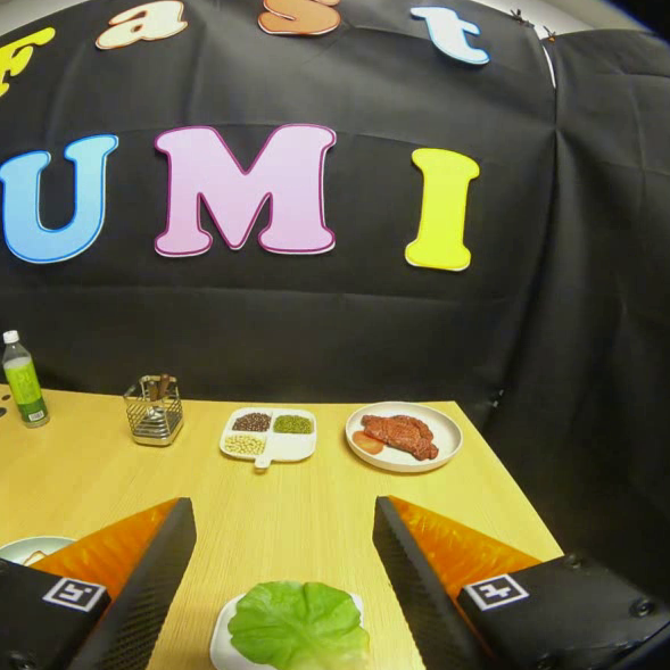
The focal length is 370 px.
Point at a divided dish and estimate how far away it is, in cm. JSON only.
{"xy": [270, 437], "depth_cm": 61.0}
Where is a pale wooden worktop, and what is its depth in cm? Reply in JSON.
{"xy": [247, 521], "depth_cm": 43.6}
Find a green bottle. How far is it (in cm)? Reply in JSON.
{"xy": [24, 381], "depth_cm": 58.5}
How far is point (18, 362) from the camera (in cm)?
57.4
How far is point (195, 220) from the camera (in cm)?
67.7
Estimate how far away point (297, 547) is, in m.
0.389
